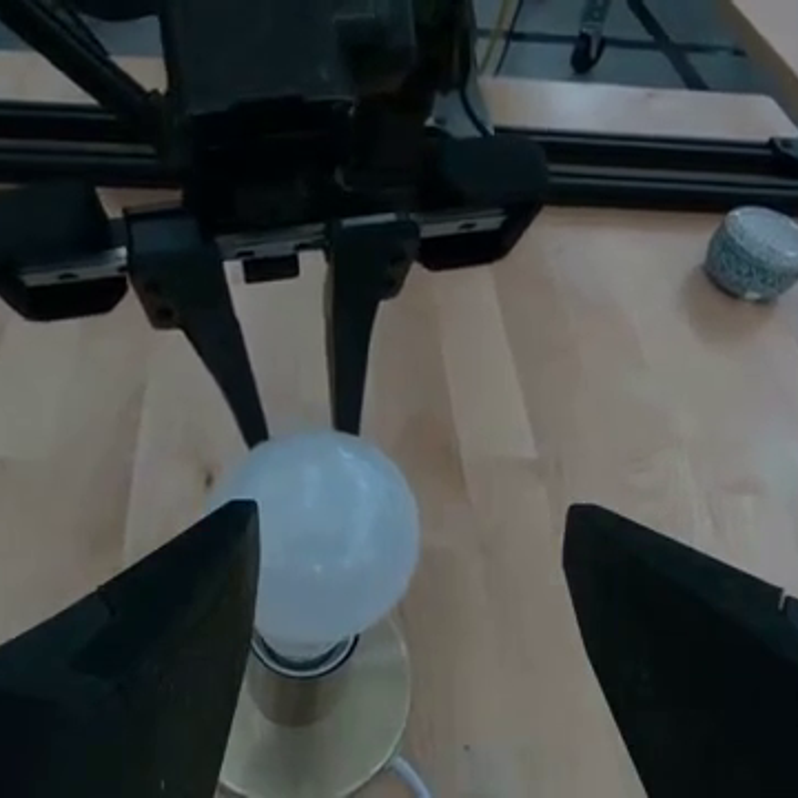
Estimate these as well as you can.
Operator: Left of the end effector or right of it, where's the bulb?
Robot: left
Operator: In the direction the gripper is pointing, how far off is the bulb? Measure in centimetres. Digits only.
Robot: 7.9
